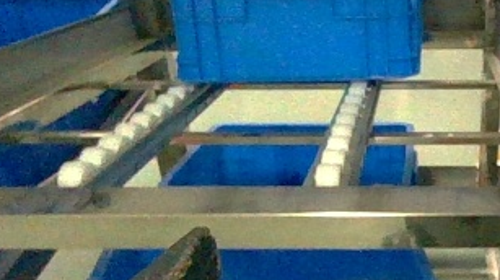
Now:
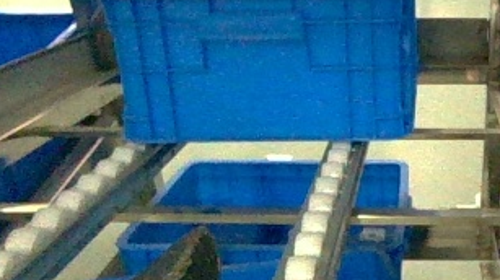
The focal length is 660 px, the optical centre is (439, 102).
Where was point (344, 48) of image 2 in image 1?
[362, 0]
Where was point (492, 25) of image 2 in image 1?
out of view
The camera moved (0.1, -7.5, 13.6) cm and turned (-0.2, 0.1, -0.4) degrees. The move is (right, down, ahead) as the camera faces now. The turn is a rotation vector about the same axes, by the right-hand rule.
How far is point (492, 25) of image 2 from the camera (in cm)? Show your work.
Match in image 1: out of view, so can't triangulate
Depth by eye ≈ 106.6 cm
